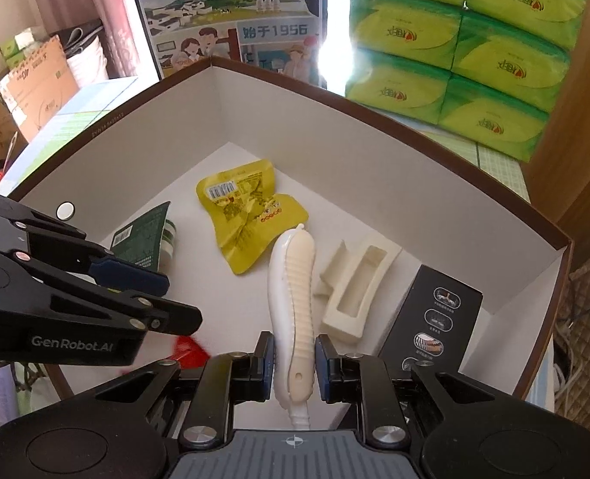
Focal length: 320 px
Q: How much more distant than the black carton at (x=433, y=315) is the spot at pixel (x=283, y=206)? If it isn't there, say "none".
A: 121 millimeters
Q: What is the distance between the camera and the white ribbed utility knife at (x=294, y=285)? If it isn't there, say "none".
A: 129 millimeters
